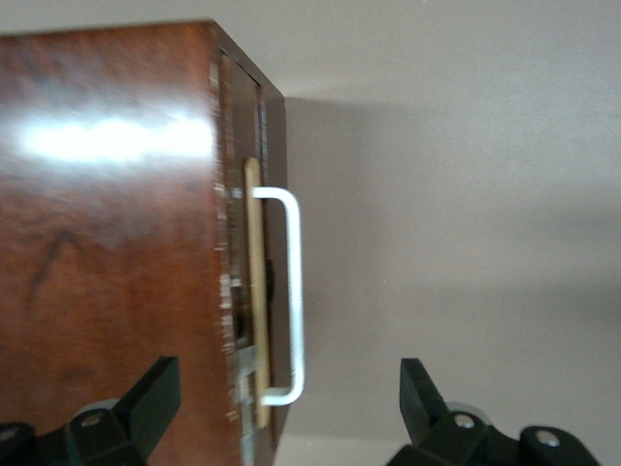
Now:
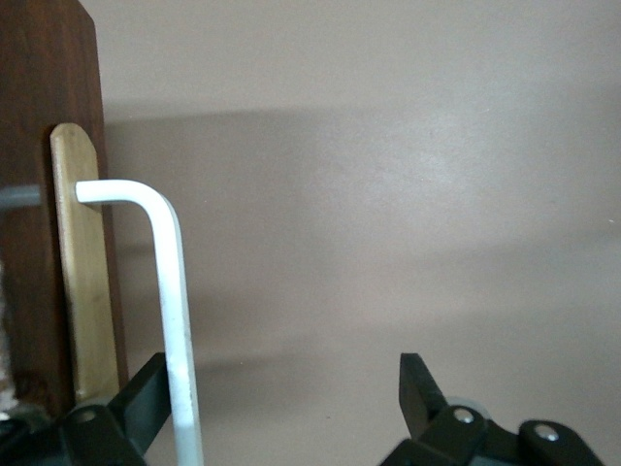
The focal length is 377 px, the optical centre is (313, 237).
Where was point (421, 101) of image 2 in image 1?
[604, 110]
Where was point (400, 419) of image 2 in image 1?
[540, 337]
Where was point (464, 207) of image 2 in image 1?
out of view
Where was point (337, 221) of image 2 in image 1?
[519, 197]
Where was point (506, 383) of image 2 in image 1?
out of view
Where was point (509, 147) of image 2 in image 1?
out of view
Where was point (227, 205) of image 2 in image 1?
[442, 178]
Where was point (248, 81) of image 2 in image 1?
[470, 89]
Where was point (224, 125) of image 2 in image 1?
[448, 121]
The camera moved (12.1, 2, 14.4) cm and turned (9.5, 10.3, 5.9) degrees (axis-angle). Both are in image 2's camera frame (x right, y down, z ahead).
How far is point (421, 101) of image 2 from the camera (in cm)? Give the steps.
Same point in image 1: (604, 110)
Lens distortion: small
Without the rotation = (604, 110) rotated by (-9.5, -10.3, -5.9) degrees = (490, 164)
Parallax in x = 490 - 421 = 69 px
Pixels from centre = 490 - 313 = 177 px
Depth = (focal length * move right - pixels from centre * move ahead) / parallax = (377 * 12.1 - 177 * 14.4) / 69 = (4561.7 - 2548.8) / 69 = 2012.9 / 69 = 29.2 cm
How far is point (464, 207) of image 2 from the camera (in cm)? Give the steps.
Same point in image 1: out of view, so can't triangulate
Estimated depth ~ 28.5 cm
